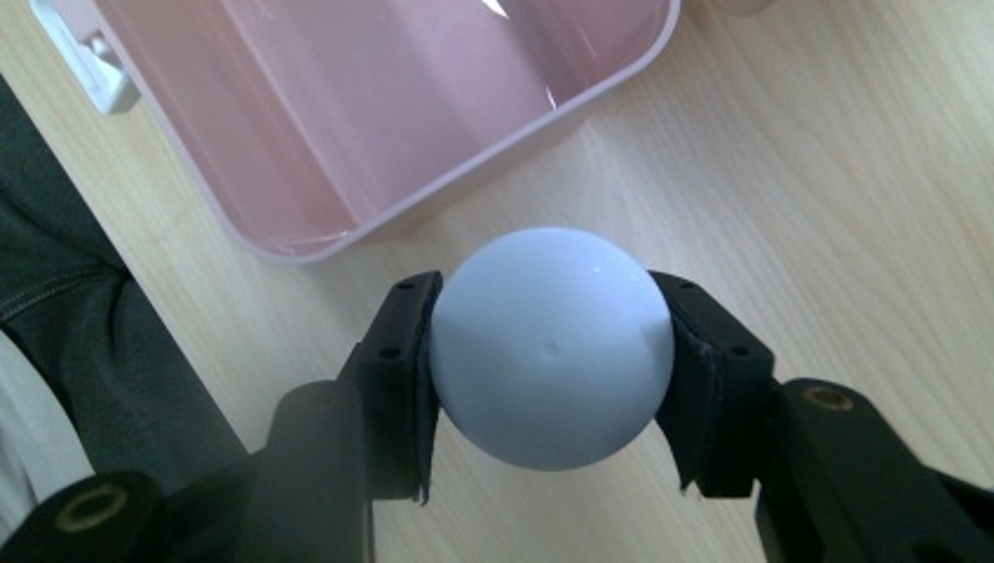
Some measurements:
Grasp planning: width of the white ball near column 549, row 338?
41 millimeters.
